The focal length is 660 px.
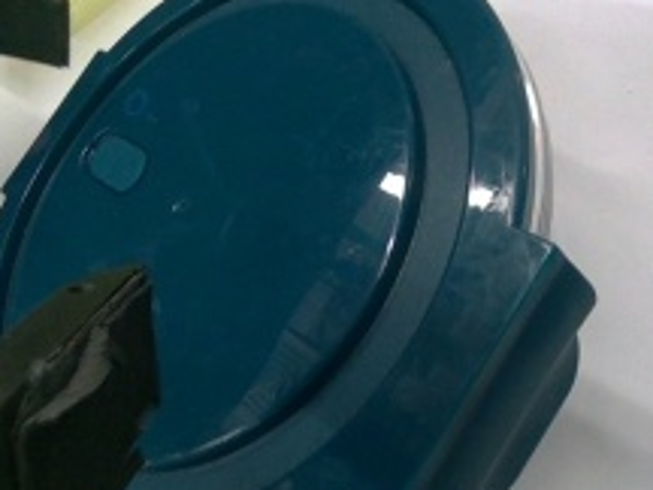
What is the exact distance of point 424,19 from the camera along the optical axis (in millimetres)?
129

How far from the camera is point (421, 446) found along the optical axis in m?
0.095

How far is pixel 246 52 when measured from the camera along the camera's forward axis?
6.03 inches

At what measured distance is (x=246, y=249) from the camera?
12.9cm

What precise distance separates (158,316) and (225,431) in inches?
1.12

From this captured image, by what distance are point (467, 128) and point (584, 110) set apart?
3.42 inches

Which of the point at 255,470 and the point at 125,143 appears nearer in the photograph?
the point at 255,470

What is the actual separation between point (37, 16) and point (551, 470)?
21.3 centimetres

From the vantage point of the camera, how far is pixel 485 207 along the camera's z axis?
0.105 m

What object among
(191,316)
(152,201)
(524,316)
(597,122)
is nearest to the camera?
(524,316)

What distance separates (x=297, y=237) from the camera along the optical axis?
0.123 metres

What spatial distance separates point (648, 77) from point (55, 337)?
0.166m

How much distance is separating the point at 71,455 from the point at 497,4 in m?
0.195

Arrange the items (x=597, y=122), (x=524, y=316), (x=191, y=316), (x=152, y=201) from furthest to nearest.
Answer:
1. (x=597, y=122)
2. (x=152, y=201)
3. (x=191, y=316)
4. (x=524, y=316)

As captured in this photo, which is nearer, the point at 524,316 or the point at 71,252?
the point at 524,316

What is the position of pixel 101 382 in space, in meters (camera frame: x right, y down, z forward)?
(-0.025, 0.016, 0.075)

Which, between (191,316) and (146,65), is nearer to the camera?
(191,316)

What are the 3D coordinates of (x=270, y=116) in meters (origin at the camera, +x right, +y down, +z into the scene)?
(-0.012, -0.027, 0.140)

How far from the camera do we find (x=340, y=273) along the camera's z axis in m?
0.114

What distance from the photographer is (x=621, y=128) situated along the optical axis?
17.4cm

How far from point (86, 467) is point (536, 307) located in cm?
6.5

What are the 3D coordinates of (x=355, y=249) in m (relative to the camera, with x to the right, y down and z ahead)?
(0.005, 0.001, 0.114)

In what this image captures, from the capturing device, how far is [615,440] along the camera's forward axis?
0.474ft
